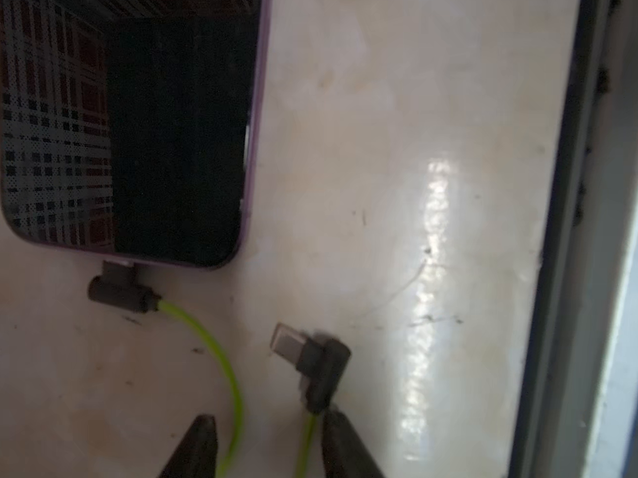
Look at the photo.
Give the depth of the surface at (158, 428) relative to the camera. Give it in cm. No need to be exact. 10
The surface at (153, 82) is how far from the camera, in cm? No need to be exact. 8
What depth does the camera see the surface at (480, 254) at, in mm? 93
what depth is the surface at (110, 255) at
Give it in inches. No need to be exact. 3
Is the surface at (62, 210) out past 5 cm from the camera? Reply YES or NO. YES
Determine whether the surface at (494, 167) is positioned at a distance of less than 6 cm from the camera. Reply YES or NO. NO
